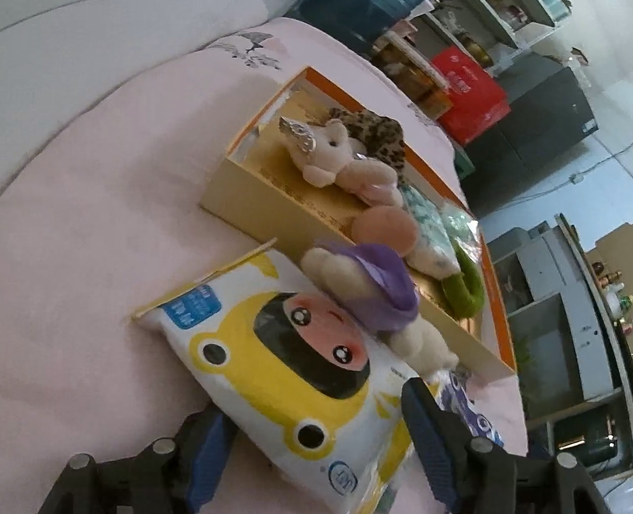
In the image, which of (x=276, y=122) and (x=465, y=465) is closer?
(x=465, y=465)

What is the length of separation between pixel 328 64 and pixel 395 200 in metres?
0.392

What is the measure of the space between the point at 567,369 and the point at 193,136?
1.648m

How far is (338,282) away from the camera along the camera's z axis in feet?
0.395

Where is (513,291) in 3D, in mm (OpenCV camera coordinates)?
(1020, 147, 1368)

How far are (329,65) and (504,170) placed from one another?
77.75 inches

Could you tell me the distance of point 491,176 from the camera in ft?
6.464

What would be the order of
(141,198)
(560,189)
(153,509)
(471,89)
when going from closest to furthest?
(153,509), (141,198), (471,89), (560,189)

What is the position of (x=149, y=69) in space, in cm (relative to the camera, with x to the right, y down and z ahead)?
(-13.4, -15.8, 19.2)

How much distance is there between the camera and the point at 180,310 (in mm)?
100

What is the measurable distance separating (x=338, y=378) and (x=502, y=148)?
7.360ft

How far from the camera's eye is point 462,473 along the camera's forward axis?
5.8cm

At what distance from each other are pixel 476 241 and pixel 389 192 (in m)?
0.148

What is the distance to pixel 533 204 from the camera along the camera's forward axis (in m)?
1.884

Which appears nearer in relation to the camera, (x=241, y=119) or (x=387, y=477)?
(x=387, y=477)

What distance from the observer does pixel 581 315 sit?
894 mm

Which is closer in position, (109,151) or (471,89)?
(109,151)

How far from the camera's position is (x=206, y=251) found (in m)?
0.140

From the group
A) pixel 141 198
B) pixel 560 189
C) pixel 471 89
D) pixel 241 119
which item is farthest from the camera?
pixel 560 189

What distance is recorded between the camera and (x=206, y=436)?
73mm

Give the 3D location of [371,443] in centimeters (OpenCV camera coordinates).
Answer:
(2.0, 6.6, 9.6)

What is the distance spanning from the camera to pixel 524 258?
1.283 metres

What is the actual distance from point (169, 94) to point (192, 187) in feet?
0.324
